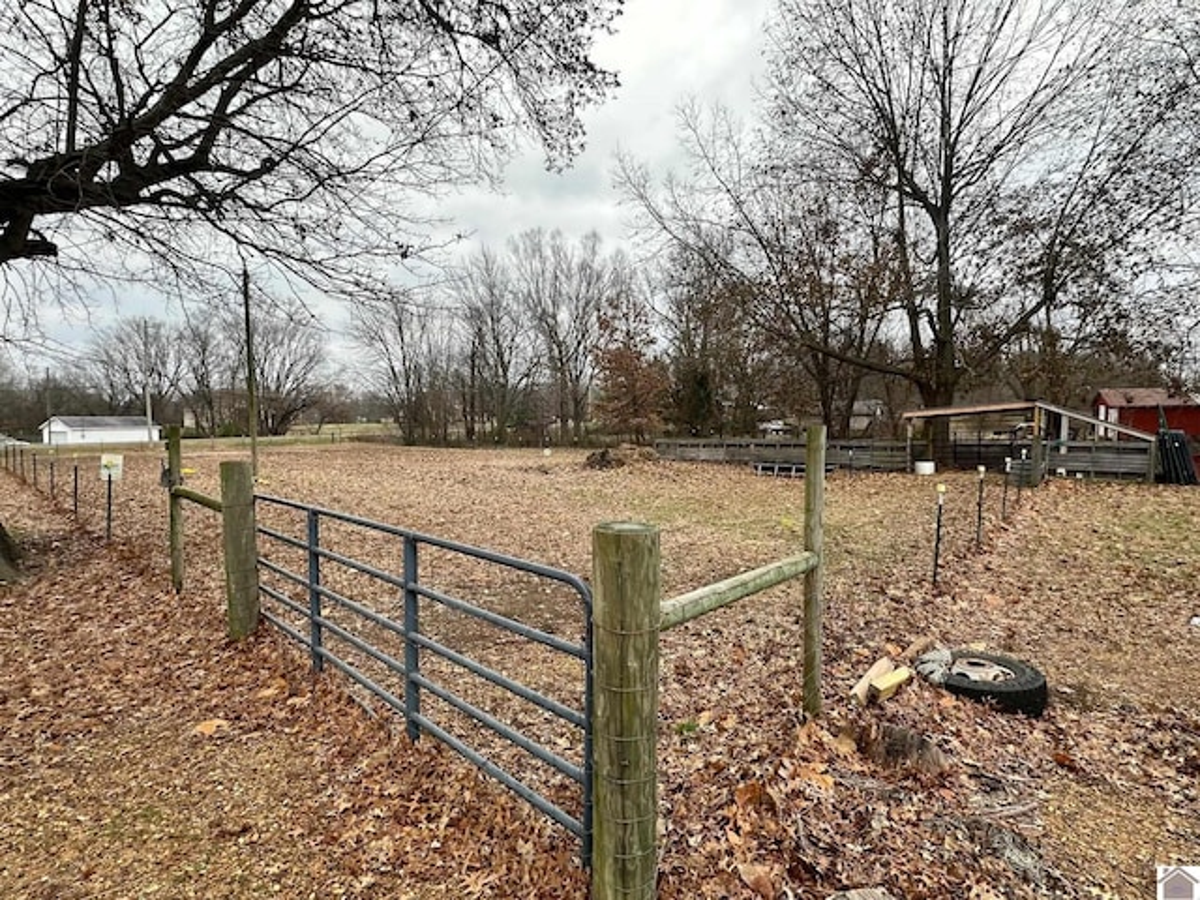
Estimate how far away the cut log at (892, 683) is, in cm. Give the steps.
Edges: (863, 698), (914, 672)
True size ≈ 36.6 cm
Size in pixels = √((914 - 863)² + (698 - 672)²) = 57 px
Focal length ≈ 620 px
Distance = focal length × true size / size in pixels = 620 × 36.6 / 57 = 398.1 cm
